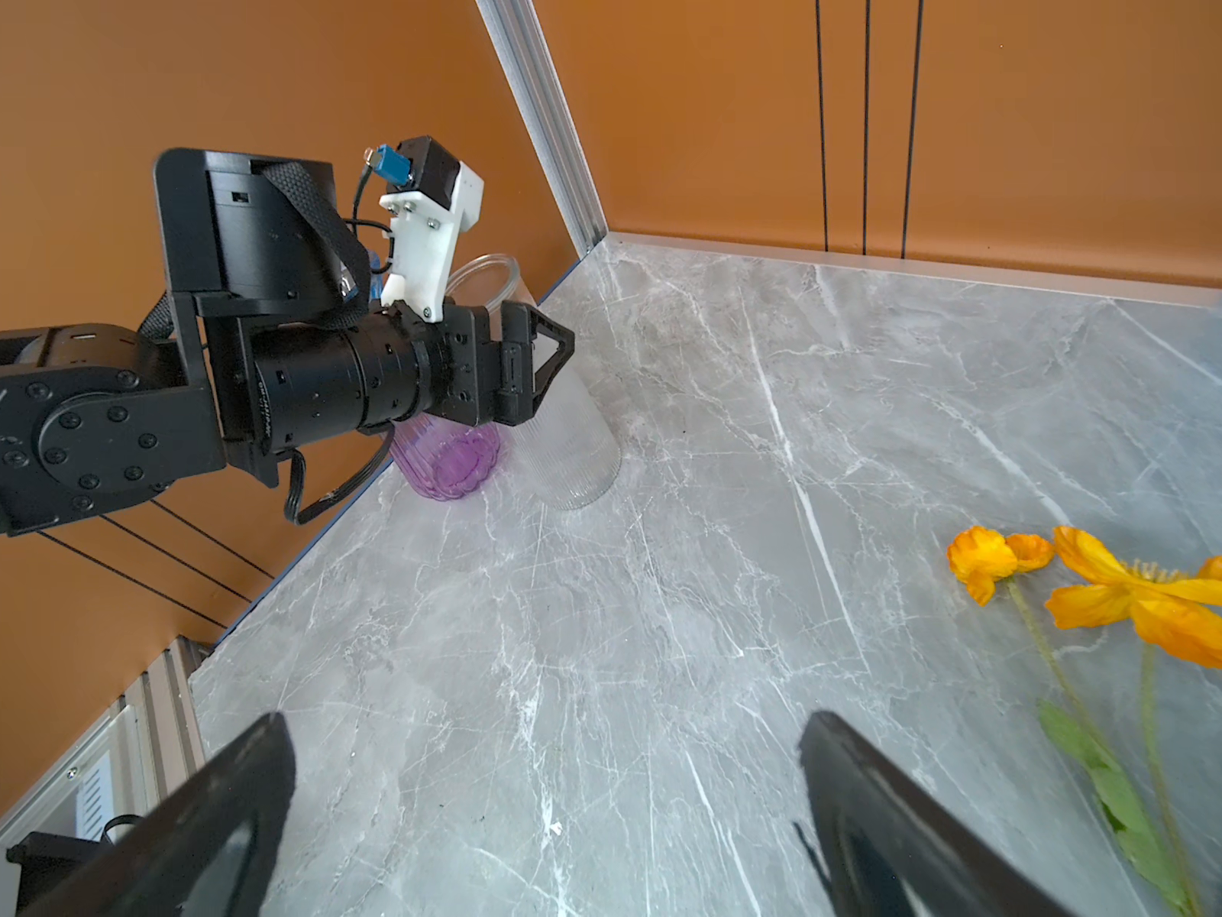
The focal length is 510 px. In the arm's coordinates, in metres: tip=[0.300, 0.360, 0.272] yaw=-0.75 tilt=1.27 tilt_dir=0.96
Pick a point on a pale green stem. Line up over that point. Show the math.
Pale green stem: at (1146, 670)
Spot straight below the gripper: (748, 890)
Error right in the picture ≈ 0.210 m
Error up in the picture ≈ 0.070 m
Picture right, in the arm's axes = (cos(yaw), sin(yaw)) = (cos(-0.75), sin(-0.75)) = (0.732, -0.682)
Picture up, in the arm's axes = (-sin(yaw), cos(yaw)) = (0.682, 0.732)
Move = error right × picture right + error up × picture up = 0.210 × (0.732, -0.682) + 0.070 × (0.682, 0.732) = (0.201, -0.092) m
Goal = tip + move = (0.300, 0.360) + (0.201, -0.092) = (0.501, 0.268) m
Distance to move = √(0.201² + (-0.092)²) = 0.221 m
Lined up before the move (within 0.02 m)? 0.221 ≥ 0.02, so no
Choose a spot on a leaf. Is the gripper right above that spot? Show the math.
Leaf: at (1121, 807)
Spot straight below the gripper: (748, 890)
Error right in the picture ≈ 0.160 m
Error up in the picture ≈ 0.016 m
Picture right, in the arm's axes = (cos(yaw), sin(yaw)) = (cos(-0.75), sin(-0.75)) = (0.732, -0.682)
Picture up, in the arm's axes = (-sin(yaw), cos(yaw)) = (0.682, 0.732)
Move = error right × picture right + error up × picture up = 0.160 × (0.732, -0.682) + 0.016 × (0.682, 0.732) = (0.128, -0.097) m
Goal = tip + move = (0.300, 0.360) + (0.128, -0.097) = (0.428, 0.263) m
Distance to move = √(0.128² + (-0.097)²) = 0.161 m
Lined up (within 0.02 m)? 0.161 ≥ 0.02, so no
